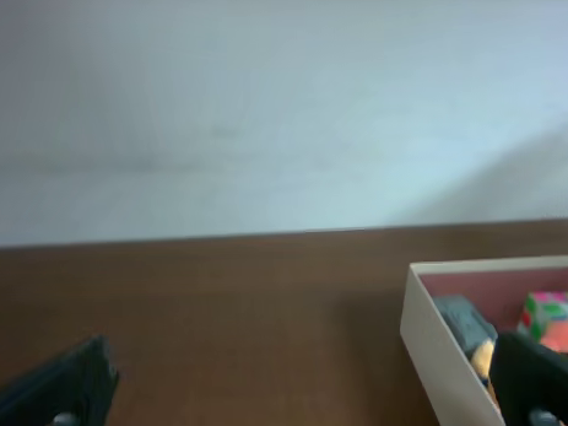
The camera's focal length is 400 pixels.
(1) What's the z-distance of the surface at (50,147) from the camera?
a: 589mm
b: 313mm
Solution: a
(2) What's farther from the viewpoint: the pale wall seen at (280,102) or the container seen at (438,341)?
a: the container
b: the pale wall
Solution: b
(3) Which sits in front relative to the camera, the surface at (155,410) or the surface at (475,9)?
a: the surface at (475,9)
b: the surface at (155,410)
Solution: b
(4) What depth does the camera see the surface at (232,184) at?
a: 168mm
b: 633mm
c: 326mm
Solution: b
